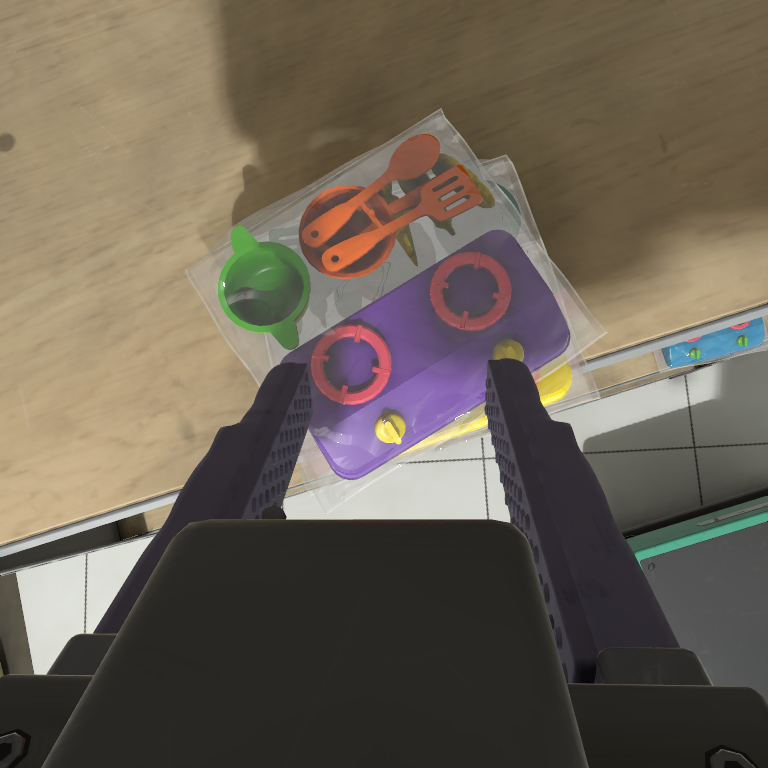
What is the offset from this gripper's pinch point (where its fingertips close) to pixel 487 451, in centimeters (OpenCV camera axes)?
(19.8, 13.1, 95.6)

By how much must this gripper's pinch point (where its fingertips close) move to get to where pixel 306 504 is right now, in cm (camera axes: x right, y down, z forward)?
(-15.7, 23.7, 96.6)

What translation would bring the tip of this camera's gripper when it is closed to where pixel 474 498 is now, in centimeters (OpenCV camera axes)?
(17.1, 22.1, 94.5)

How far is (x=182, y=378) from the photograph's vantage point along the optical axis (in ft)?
0.84

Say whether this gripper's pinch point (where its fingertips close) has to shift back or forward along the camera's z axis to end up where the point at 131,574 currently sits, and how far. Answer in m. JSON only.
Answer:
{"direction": "back", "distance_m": 0.078}

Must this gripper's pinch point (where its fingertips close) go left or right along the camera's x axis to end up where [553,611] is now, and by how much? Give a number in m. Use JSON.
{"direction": "right", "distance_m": 0.021}

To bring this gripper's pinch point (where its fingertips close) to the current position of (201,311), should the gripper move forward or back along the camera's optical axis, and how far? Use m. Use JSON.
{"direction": "forward", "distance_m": 0.091}

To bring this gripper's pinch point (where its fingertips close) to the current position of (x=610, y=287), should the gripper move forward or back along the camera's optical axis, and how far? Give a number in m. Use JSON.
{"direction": "forward", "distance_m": 0.079}

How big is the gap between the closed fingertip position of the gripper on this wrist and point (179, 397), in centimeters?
12.8

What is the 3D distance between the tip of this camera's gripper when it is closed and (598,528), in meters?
0.08

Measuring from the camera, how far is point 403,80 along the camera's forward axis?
0.27 m

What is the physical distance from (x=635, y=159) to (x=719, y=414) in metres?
1.01

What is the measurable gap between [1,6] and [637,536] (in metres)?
0.99

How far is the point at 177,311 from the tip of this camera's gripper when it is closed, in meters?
0.14

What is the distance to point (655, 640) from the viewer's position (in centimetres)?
7.5

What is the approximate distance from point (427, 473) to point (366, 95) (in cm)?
91.7

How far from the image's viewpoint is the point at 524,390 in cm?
14.3

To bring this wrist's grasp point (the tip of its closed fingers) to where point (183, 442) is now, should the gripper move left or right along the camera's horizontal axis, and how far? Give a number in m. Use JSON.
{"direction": "left", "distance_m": 0.092}

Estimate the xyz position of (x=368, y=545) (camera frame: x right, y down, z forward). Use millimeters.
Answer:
(-1, 13, 47)

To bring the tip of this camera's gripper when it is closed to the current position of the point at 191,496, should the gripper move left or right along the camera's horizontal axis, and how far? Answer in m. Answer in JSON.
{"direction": "left", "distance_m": 0.040}
